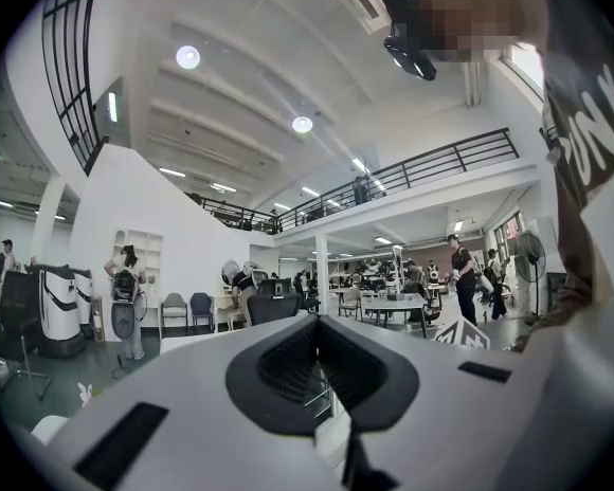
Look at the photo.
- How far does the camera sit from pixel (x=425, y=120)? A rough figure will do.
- 294 centimeters
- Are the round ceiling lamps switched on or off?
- The round ceiling lamps are switched on.
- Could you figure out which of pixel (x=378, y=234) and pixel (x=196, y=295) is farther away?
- pixel (x=378, y=234)
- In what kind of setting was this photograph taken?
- It was taken indoors in a spacious, high-ceilinged workspace with white walls.
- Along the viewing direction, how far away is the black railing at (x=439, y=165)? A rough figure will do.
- 259 centimeters
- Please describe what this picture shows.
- The picture is a wide-angle view over a black and grey gripper into a large white room with an upper level, where several people stand or work among chairs, tables and equipment.
